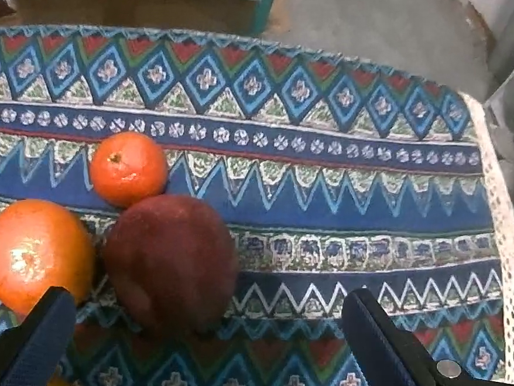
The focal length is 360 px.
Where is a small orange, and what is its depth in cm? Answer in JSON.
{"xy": [129, 164], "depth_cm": 19.7}
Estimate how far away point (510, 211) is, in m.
0.23
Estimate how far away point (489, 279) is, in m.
0.21
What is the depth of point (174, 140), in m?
0.25
